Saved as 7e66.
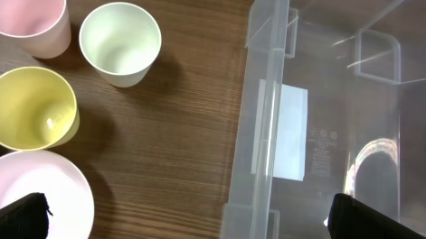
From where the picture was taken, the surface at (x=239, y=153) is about 34 cm away.
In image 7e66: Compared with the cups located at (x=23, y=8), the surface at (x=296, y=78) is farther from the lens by 10 cm.
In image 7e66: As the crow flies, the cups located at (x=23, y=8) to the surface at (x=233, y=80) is 26 cm.
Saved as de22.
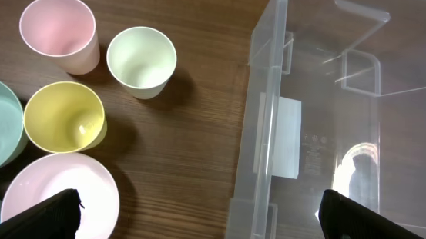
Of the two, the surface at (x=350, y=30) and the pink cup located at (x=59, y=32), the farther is the surface at (x=350, y=30).
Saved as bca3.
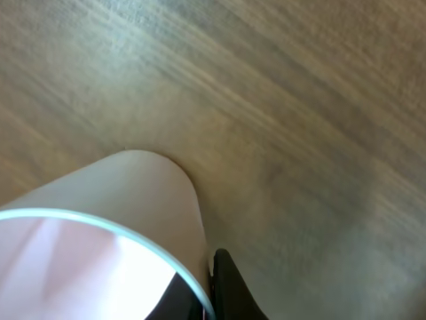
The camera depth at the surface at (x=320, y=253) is 16 cm.
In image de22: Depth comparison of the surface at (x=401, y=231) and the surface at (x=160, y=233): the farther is the surface at (x=160, y=233).
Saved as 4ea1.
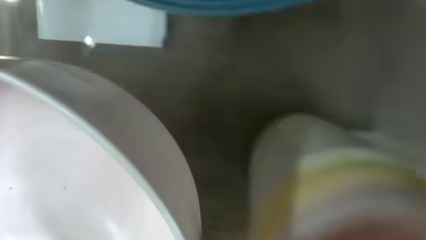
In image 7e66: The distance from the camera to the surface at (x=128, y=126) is 34 cm.
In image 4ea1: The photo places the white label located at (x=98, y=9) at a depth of 21 cm.
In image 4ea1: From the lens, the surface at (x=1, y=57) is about 21 cm away.
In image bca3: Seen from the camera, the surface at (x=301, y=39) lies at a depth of 14 cm.
